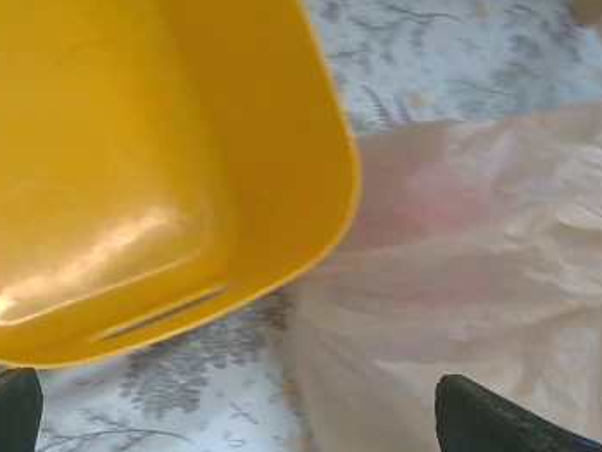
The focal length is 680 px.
### How big is the gap between the gripper tips and the yellow bin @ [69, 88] (m)?
0.289 meters.

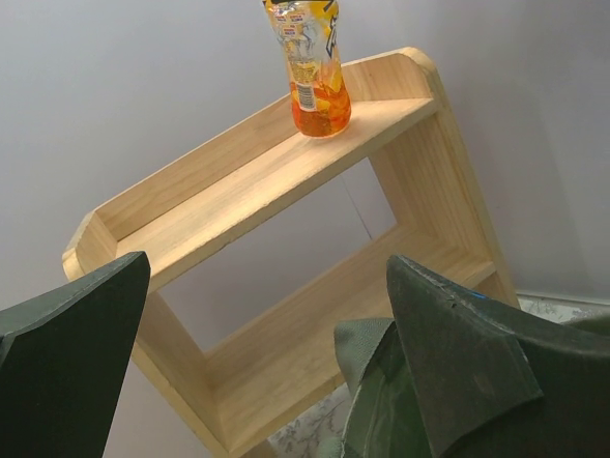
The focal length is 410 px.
### How big is the gap between the gripper tips and the orange bottle (m)?
0.286 meters.

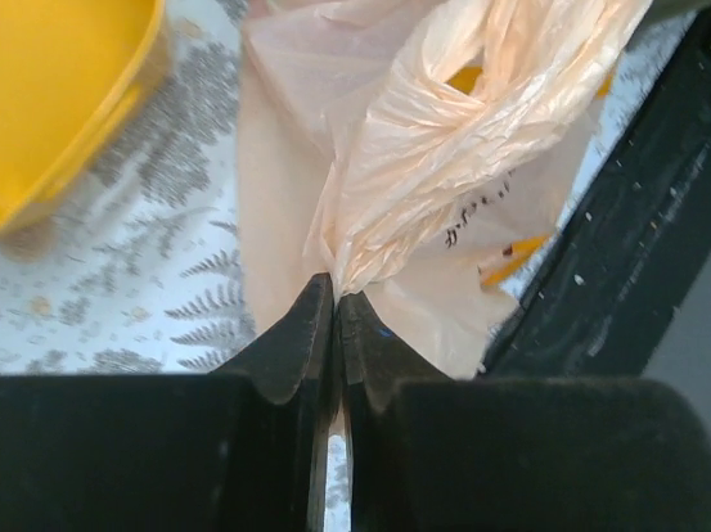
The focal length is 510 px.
### How big is the gap between the gripper tips and the yellow bin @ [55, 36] (m)?
0.300 meters.

